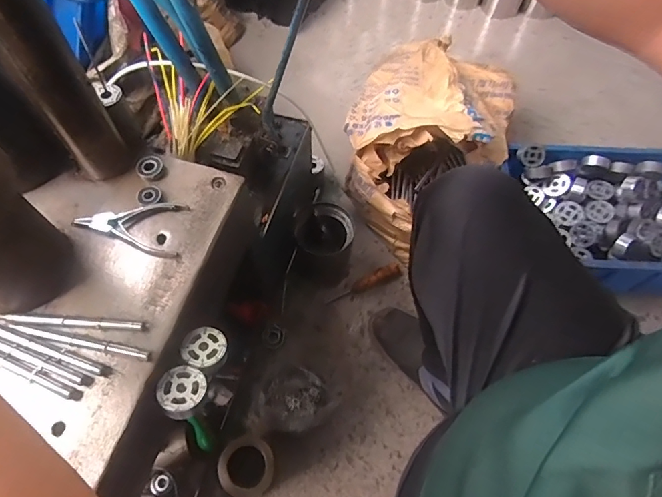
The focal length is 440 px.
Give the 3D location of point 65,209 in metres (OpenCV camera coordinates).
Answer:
(-0.339, -0.050, 0.538)

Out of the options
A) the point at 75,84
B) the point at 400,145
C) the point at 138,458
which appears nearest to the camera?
the point at 75,84

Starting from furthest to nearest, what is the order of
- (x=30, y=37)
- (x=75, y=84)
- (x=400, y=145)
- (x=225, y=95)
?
(x=400, y=145) → (x=225, y=95) → (x=75, y=84) → (x=30, y=37)

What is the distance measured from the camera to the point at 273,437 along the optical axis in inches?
31.90

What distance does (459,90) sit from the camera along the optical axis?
0.960 meters

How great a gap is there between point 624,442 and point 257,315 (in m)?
0.697

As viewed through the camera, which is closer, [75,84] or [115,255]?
[75,84]

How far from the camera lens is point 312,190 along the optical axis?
104.9 cm

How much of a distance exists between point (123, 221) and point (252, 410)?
0.471 m

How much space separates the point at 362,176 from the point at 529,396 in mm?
618

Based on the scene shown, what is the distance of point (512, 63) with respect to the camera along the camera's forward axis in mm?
1294

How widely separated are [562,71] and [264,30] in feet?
2.859

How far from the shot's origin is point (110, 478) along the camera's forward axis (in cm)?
74.6

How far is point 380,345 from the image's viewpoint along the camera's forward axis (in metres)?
0.898

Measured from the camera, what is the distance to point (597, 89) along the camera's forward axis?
3.816 ft

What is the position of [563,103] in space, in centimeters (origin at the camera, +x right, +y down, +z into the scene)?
(63.0, -39.5, 122.3)

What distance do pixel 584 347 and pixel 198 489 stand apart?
658 millimetres

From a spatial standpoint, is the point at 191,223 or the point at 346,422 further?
the point at 346,422

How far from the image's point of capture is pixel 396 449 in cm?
82.3

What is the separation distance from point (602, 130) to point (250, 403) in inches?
44.58

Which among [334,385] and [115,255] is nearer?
[115,255]

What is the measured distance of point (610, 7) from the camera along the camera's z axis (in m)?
0.339

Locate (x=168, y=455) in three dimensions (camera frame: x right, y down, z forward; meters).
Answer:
(-0.272, 0.345, 0.718)
